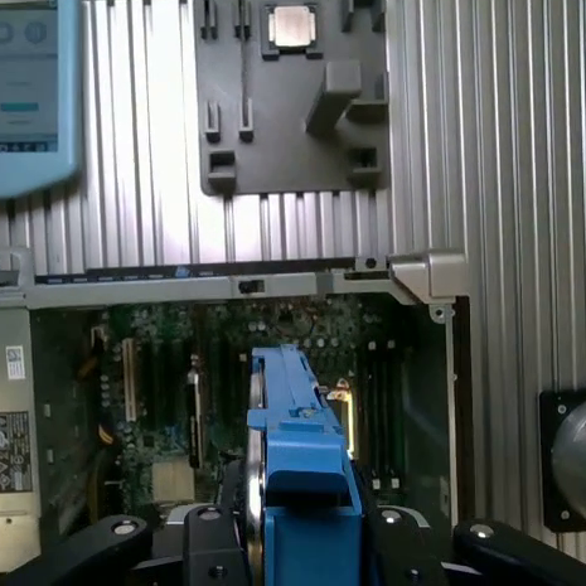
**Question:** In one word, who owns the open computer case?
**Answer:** Unknown

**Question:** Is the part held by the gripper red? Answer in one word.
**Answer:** Blue

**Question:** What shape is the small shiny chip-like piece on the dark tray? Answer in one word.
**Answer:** Square

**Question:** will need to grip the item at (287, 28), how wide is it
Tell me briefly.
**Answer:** About 4.8 cm, judging by the image.

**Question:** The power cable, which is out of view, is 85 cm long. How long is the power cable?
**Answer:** The power cable is 85 cm long.

